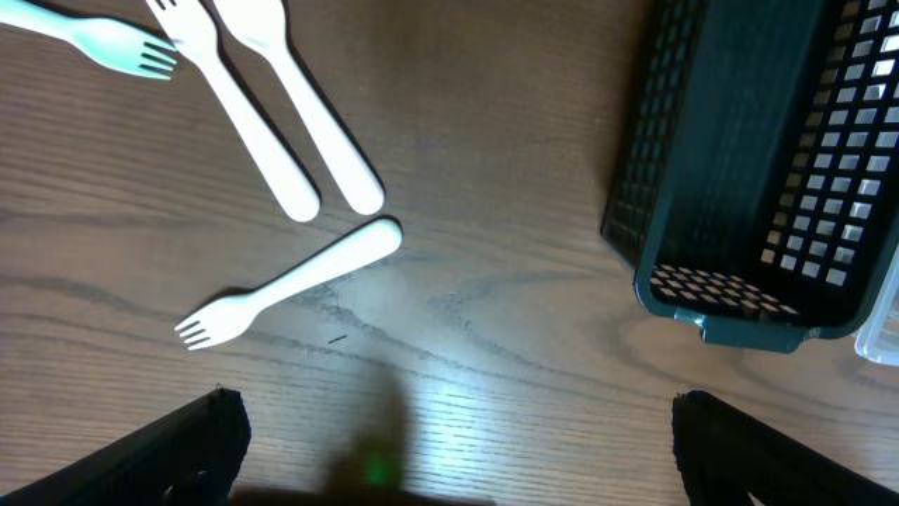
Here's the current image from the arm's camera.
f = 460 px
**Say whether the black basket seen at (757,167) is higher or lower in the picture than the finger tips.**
Higher

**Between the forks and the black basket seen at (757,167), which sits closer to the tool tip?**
The forks

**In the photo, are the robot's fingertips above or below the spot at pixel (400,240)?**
Below

